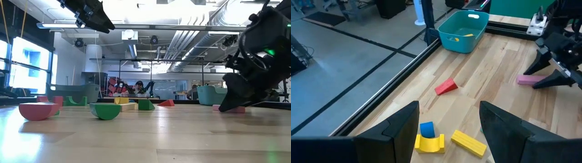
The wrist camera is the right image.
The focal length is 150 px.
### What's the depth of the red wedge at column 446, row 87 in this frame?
0.423 meters

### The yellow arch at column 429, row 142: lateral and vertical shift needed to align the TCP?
Left by 0.028 meters / down by 0.176 meters

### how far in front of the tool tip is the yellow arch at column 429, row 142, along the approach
0.158 meters

